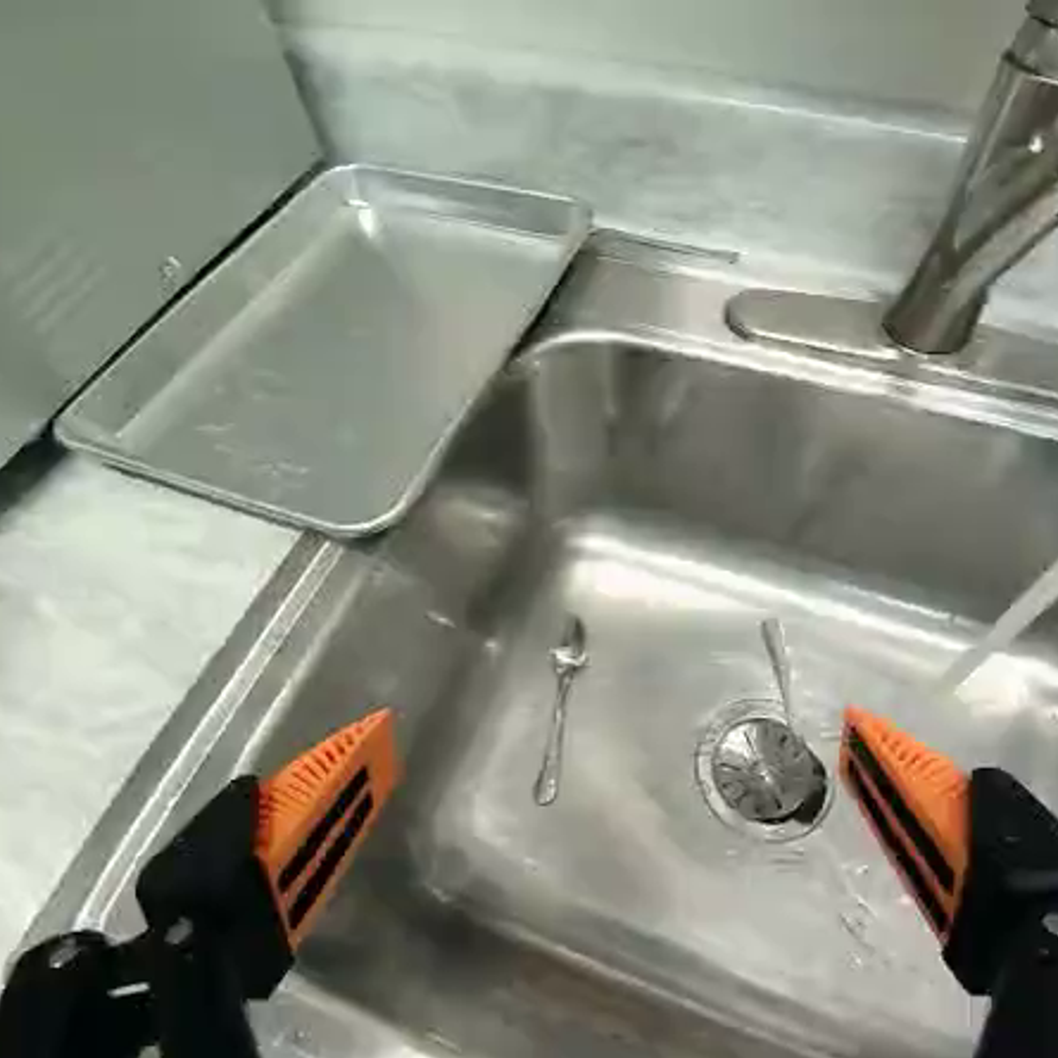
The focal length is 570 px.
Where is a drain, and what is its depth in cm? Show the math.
Pixel: (764, 783)
Edges: (711, 809), (804, 743)
Size in the image = √((804 - 711)² + (809 - 743)²) = 114 px
Physical size ≈ 9.7 cm
Distance = focal length × physical size / size in the image = 570 × 9.7 / 114 = 48.5 cm
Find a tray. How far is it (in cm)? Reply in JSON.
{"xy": [298, 393], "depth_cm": 37.6}
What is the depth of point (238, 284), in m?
0.405
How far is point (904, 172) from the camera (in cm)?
37.4
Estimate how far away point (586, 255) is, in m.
0.442
